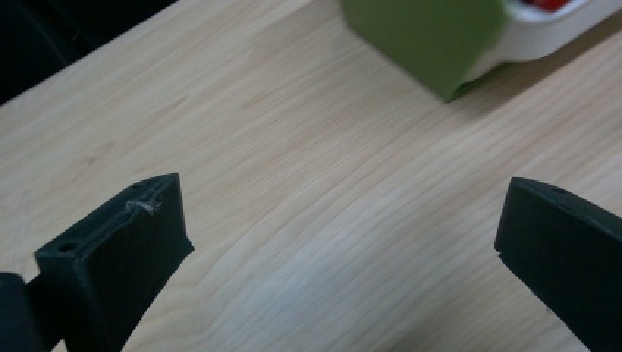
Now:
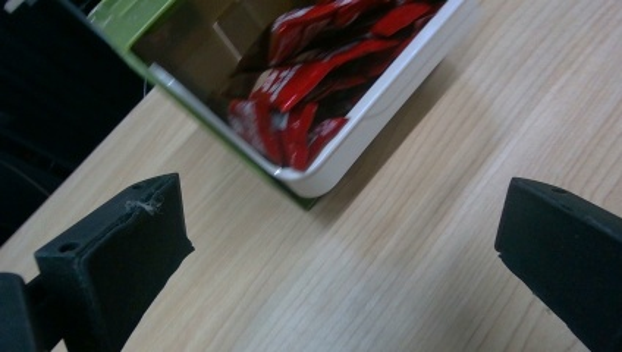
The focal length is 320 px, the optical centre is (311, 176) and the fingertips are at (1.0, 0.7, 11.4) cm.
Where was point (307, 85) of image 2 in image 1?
out of view
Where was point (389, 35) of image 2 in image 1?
out of view
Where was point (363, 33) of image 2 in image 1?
out of view
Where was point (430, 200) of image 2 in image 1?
[608, 116]
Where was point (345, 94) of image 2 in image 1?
out of view
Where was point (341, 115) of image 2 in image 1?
out of view
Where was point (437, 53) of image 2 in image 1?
out of view
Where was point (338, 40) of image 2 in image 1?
out of view
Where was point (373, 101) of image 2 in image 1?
out of view
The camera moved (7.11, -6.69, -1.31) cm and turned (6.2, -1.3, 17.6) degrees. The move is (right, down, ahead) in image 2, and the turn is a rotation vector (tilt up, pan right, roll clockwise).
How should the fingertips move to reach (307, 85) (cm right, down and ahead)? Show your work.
In image 1: out of view, so can't triangulate
Estimated depth ≈ 12.8 cm
Right of the camera = (x − centre x) × depth ÷ focal length = (307 − 311) × 12.8 ÷ 320 = -0.2 cm
Down from the camera = (y − centre y) × depth ÷ focal length = (85 − 176) × 12.8 ÷ 320 = -3.6 cm
Offset = (right, down, depth) − fingertips = (-0.2, -3.6, 12.8) − (1.0, 0.7, 11.4) = (-1.2, -4.3, 1.4) cm
Would closing now pinch that exact spot? no
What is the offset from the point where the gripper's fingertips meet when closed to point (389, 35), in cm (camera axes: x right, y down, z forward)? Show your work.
In image 1: out of view, so can't triangulate
Estimated depth ≈ 13.5 cm
Right of the camera = (x − centre x) × depth ÷ focal length = (389 − 311) × 13.5 ÷ 320 = 3.3 cm
Down from the camera = (y − centre y) × depth ÷ focal length = (35 − 176) × 13.5 ÷ 320 = -5.9 cm
Offset = (right, down, depth) − fingertips = (3.3, -5.9, 13.5) − (1.0, 0.7, 11.4) = (2.3, -6.6, 2.1) cm
Would closing now pinch that exact spot? no
